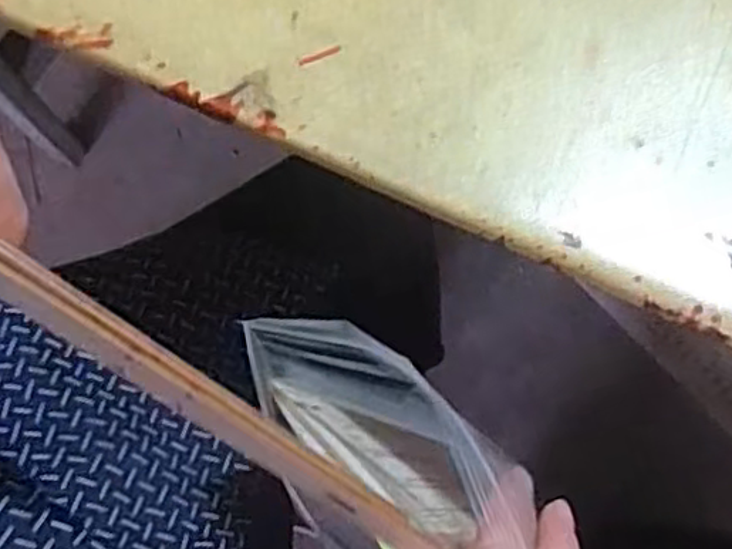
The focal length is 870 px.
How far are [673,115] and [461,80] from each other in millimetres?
74

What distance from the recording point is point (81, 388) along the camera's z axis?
0.456 meters

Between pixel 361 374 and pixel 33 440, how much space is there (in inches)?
7.26

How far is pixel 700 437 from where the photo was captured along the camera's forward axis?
91.3cm

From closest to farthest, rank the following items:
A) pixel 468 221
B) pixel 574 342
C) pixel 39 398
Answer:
pixel 468 221, pixel 39 398, pixel 574 342

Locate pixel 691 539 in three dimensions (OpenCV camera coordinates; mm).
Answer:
(201, 163, 536)

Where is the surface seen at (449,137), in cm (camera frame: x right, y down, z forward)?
(2.9, -4.7, 29.4)

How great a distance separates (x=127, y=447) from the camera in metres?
0.443

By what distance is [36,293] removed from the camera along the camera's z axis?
0.832 ft

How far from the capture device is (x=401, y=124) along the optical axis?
0.972ft

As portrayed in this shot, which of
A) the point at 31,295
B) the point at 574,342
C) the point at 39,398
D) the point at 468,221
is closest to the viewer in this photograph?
the point at 31,295

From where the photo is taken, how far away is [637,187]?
28.3 cm

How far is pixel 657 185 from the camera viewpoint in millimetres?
282

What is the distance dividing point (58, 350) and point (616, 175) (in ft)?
1.009

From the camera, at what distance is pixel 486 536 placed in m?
0.287

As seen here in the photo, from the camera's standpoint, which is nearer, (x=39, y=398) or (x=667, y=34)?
(x=667, y=34)

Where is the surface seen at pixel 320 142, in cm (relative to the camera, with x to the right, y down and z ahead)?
(-1.5, -4.5, 29.8)

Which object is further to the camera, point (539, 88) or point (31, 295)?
point (539, 88)

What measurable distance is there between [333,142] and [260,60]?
42 mm

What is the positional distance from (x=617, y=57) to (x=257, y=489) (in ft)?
0.931

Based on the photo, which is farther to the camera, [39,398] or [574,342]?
[574,342]

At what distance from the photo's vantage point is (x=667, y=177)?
0.283 m

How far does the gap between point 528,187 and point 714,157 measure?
0.064 m
